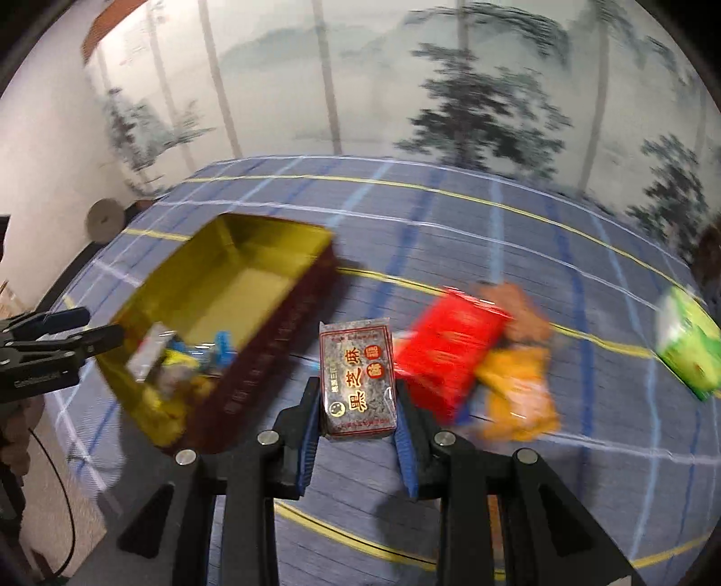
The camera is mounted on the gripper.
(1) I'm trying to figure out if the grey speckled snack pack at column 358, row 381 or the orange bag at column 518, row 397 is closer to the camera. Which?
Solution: The grey speckled snack pack
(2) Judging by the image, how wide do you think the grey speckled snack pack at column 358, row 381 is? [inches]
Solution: ~1.2 in
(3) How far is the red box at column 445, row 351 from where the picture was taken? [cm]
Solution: ~18.0 cm
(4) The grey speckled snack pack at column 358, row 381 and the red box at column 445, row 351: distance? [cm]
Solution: ~9.3 cm
